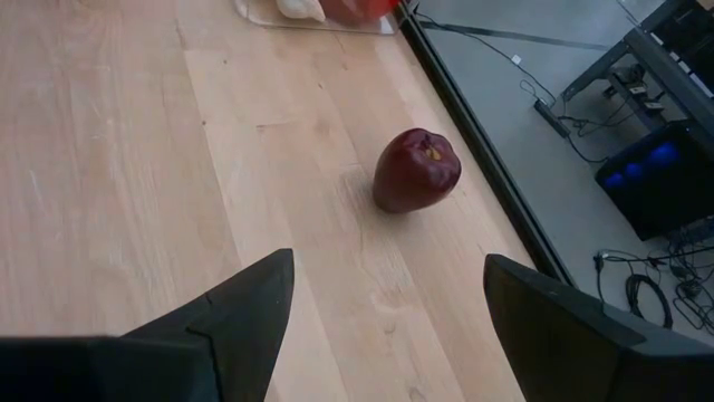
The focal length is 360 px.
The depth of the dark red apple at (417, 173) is 11.8 in.
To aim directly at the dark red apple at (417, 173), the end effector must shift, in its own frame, down.
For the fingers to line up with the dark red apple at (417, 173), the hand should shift 1.4 in right.
